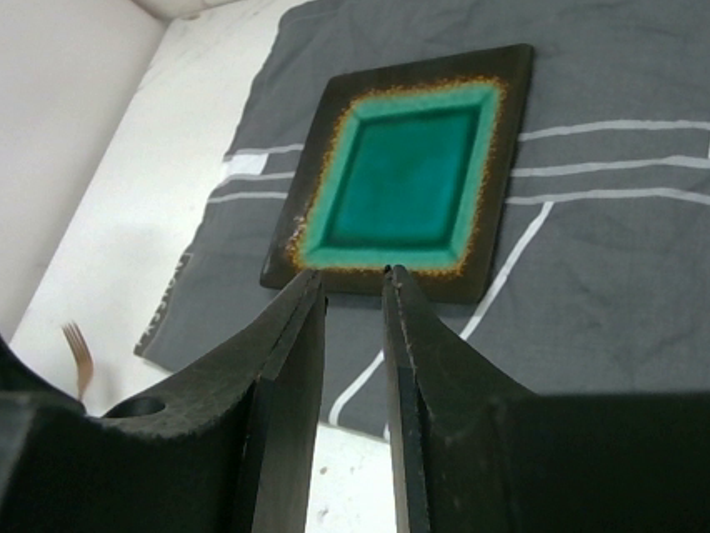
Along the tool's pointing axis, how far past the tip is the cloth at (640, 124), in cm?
22.0 centimeters.
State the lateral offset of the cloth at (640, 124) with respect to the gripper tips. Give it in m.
Right: 0.174 meters.
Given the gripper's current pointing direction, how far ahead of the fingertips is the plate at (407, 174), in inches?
10.4 inches.
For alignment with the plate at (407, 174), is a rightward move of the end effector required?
Yes.
